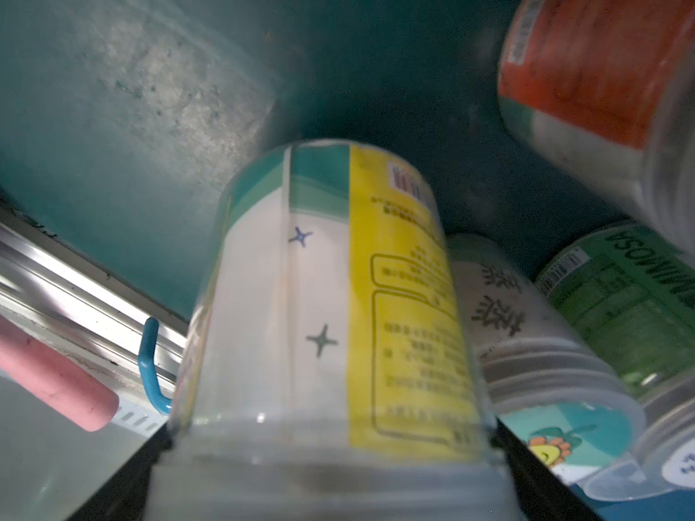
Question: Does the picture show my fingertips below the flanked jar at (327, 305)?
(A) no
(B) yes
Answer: (B) yes

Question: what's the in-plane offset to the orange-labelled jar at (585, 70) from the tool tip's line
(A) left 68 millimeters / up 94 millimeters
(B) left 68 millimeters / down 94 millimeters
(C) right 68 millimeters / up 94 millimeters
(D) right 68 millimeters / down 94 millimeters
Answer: (C) right 68 millimeters / up 94 millimeters

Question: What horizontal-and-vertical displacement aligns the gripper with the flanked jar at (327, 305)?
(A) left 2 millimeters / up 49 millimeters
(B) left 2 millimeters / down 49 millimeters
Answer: (A) left 2 millimeters / up 49 millimeters

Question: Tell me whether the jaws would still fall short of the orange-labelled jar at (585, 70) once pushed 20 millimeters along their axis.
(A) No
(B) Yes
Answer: (B) Yes

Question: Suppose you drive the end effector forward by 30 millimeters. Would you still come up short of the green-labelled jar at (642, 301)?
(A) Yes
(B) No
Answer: (A) Yes

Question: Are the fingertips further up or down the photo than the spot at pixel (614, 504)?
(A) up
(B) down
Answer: (A) up

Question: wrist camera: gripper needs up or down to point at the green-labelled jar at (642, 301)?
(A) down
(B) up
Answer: (B) up

